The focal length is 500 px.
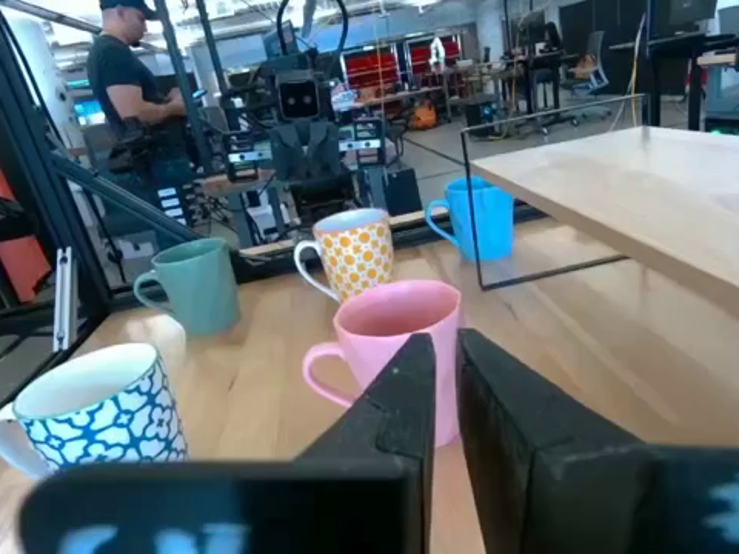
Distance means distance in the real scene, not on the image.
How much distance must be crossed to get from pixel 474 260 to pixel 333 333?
209 mm

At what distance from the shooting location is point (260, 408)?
432 mm

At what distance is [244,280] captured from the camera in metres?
0.75

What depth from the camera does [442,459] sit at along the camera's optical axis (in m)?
0.33

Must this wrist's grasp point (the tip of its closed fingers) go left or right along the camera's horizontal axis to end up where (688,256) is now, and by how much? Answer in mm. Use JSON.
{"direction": "right", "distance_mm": 125}

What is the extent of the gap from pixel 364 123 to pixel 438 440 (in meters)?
0.44

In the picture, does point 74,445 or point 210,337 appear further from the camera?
point 210,337

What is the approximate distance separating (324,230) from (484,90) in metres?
4.33

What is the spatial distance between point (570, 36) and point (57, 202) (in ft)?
14.09

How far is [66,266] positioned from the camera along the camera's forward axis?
2.293 ft

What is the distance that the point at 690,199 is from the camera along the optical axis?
10.77 inches

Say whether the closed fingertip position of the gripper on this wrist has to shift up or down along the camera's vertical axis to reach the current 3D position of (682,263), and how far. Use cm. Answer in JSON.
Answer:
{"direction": "up", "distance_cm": 2.4}

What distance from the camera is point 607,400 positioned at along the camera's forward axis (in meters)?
0.35

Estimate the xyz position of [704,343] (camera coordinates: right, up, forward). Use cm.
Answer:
(26.9, -5.4, 38.9)

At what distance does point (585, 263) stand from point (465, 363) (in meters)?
0.52

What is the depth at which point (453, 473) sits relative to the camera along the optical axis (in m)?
0.32

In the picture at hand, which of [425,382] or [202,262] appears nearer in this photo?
[425,382]

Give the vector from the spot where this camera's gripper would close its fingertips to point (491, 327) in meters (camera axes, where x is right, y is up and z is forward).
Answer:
(0.105, -0.030, 0.371)

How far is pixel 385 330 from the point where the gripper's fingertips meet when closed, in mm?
242

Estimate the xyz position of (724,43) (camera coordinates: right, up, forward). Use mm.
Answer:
(1367, 898, 1860)

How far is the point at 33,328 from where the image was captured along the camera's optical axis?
0.74 metres

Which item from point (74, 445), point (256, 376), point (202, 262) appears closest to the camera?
point (74, 445)

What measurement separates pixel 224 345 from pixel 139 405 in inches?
9.55

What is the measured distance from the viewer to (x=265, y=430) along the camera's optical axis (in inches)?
15.87

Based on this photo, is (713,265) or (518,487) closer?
(518,487)

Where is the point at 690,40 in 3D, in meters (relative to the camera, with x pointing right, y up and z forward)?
(1.336, 0.983, 2.015)

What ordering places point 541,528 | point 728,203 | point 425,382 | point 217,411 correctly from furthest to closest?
point 217,411
point 728,203
point 425,382
point 541,528
